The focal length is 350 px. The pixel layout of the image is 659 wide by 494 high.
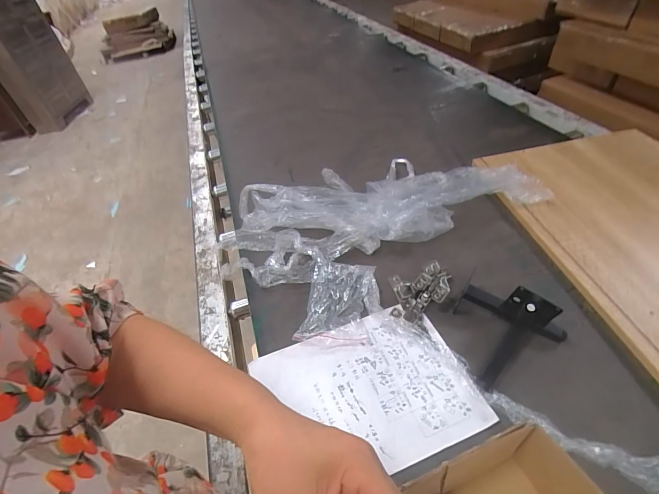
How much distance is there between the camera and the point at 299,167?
1.12 metres

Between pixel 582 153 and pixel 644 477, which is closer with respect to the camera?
pixel 644 477

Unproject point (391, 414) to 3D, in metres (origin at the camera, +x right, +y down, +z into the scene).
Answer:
(0.081, 0.220, 0.457)

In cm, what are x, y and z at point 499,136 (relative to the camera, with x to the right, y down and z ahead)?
(48.5, -31.7, 99.2)

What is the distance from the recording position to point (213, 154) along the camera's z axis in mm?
1087

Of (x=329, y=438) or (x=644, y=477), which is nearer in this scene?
(x=329, y=438)

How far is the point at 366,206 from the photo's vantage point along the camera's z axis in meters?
0.69

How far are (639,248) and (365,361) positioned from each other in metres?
0.51

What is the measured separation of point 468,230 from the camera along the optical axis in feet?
2.30

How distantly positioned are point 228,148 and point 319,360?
3.027ft

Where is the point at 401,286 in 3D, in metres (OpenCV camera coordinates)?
(0.120, 0.066, 0.576)

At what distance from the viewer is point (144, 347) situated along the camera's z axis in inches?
11.22

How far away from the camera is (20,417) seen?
0.18m

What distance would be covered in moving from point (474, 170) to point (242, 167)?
0.75 meters

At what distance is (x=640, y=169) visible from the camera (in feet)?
2.48

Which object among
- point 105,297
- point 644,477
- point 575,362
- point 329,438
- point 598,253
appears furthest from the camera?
point 598,253

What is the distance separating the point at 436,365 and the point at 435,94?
105.6 centimetres

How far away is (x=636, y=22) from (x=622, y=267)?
5.989 ft

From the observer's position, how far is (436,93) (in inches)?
49.45

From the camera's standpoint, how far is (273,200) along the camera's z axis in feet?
2.33

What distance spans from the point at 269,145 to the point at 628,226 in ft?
3.15

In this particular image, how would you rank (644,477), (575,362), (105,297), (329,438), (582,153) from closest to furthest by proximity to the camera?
(329,438) < (105,297) < (644,477) < (575,362) < (582,153)

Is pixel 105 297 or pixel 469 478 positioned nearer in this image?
pixel 105 297
